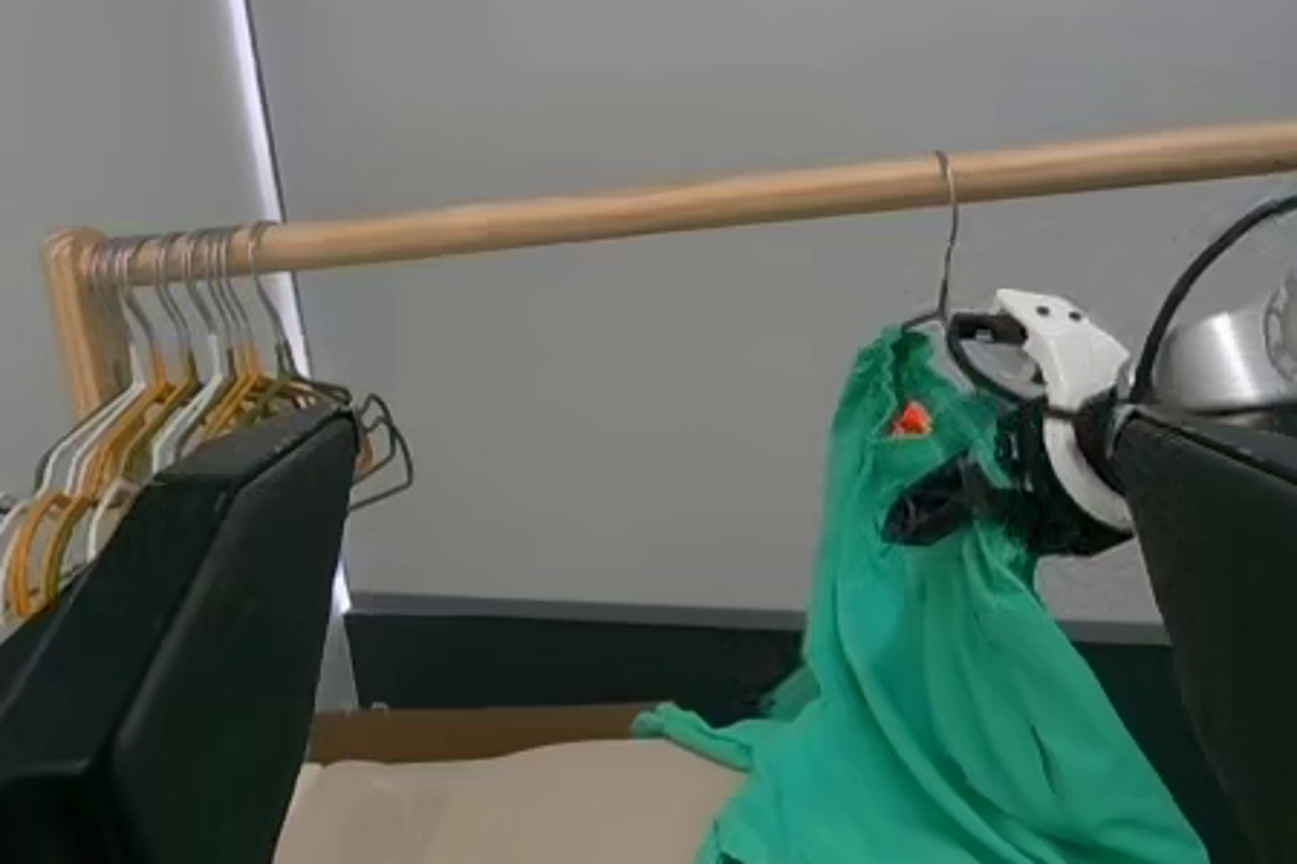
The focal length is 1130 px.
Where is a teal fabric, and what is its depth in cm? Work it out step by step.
Pixel: (951, 798)
Edge pixels: (702, 848), (1085, 665)
Span in the image = √((1085 − 702)² + (848 − 665)²) = 424 px
Physical span ≈ 19.5 cm
Depth = focal length × physical span / span in the image = 1130 × 19.5 / 424 = 52.0 cm
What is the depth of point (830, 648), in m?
0.59
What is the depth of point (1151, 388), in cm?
43.0
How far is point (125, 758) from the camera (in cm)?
6.1
